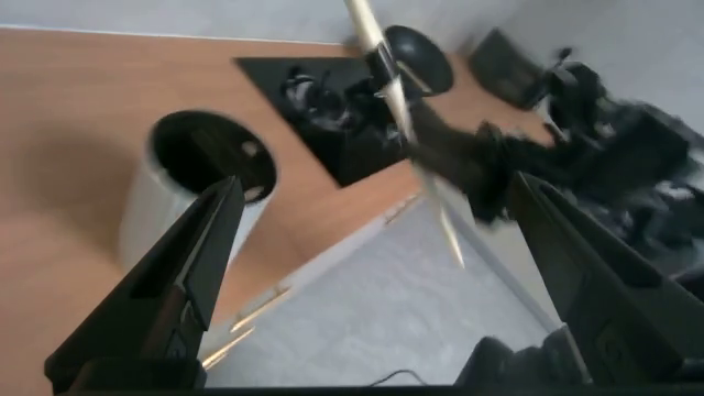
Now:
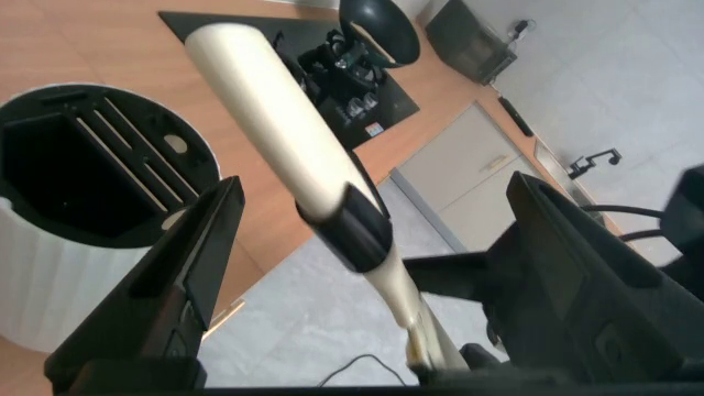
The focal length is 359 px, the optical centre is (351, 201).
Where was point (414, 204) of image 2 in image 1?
[457, 227]
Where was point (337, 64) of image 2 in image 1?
[375, 94]
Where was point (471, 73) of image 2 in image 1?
[514, 99]
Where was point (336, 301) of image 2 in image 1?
[376, 316]
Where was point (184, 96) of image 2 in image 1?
[250, 122]
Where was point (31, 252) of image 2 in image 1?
[166, 209]
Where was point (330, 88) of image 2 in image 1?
[371, 115]
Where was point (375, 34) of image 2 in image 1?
[414, 67]
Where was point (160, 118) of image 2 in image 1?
[239, 132]
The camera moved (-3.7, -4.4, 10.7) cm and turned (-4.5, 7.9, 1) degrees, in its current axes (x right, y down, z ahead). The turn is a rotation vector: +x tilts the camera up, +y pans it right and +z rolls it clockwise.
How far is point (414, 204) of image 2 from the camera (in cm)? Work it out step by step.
Match in image 1: (457, 227)
Lens distortion: small
With the camera's turn undone = (457, 227) rotated by (4.5, -7.9, -1) degrees = (405, 197)
Disparity in x = 405 - 414 = -9 px, too small to triangulate
Estimated depth ≈ 221.7 cm
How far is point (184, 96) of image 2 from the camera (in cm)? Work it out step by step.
Match in image 1: (250, 122)
Lens distortion: small
With the camera's turn undone = (250, 122) rotated by (4.5, -7.9, -1) degrees = (189, 89)
Disparity in y = 89 - 96 = -7 px, too small to triangulate
Estimated depth ≈ 58.6 cm
